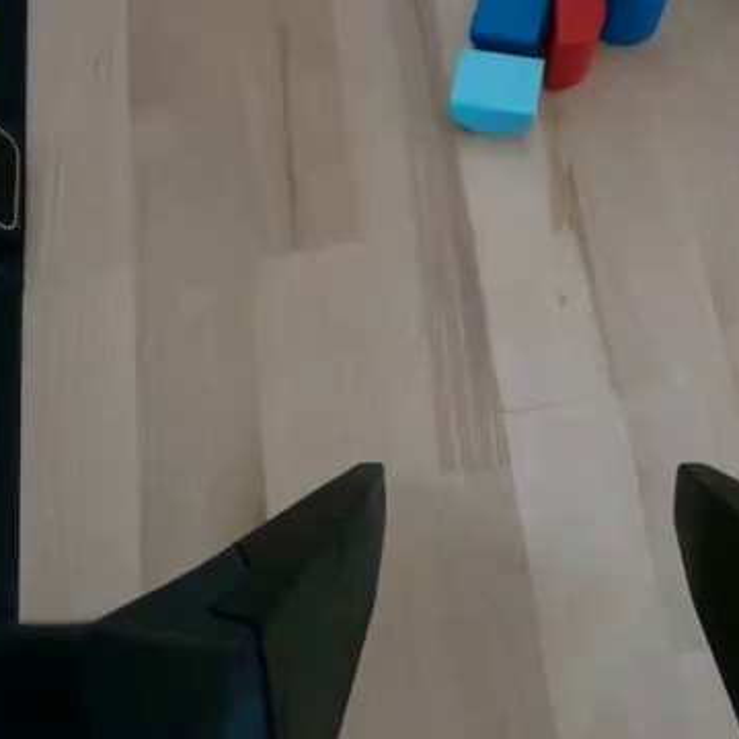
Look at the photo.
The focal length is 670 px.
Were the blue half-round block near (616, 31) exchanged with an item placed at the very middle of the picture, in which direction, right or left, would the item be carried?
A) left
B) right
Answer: B
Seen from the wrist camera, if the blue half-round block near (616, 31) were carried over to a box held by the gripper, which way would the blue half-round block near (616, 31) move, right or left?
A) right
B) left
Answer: B
